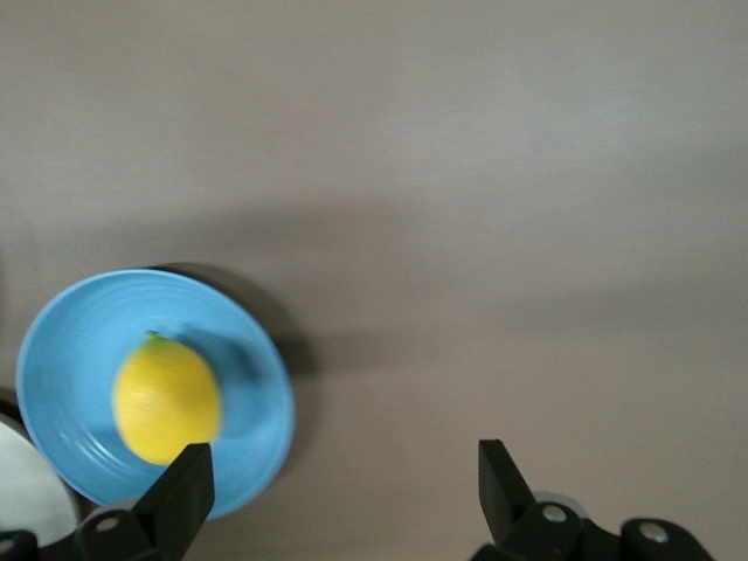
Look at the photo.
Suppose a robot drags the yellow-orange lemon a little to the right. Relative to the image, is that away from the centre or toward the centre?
toward the centre
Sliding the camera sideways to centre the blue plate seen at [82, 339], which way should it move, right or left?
left
